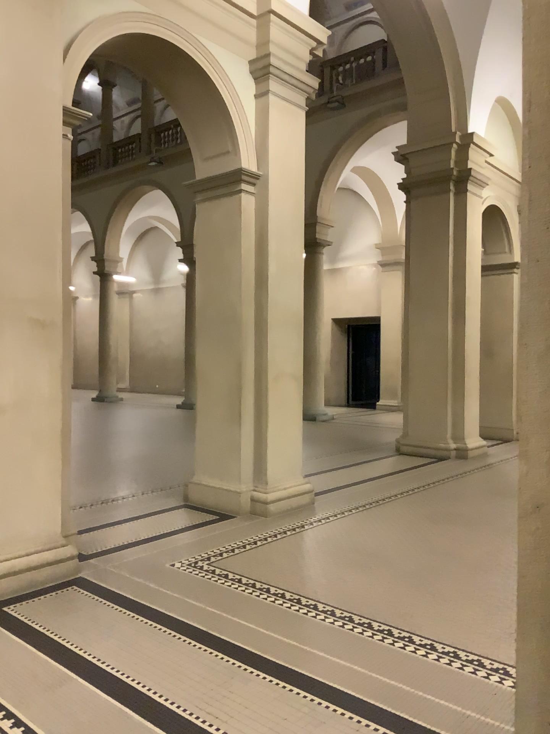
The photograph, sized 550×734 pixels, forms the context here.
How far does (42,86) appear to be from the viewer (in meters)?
3.99

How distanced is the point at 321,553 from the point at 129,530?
5.21 feet

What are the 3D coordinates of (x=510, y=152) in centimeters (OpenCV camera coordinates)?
(64, -56, 165)

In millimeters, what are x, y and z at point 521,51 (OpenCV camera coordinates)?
(647, -802, 1595)

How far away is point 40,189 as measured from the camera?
13.0 feet

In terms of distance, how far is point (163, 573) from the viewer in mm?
4094

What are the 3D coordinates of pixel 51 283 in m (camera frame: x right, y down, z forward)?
(-1.45, -0.49, 3.98)

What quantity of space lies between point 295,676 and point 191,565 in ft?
5.24

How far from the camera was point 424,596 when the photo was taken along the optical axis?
12.2ft

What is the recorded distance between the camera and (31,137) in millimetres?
3926

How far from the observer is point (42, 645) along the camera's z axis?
311 cm

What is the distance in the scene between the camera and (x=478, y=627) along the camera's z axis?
328 centimetres

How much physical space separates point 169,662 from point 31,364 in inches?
79.9

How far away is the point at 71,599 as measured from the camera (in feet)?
12.0

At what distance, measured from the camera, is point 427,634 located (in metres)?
3.22

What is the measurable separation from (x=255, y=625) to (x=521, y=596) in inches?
81.2
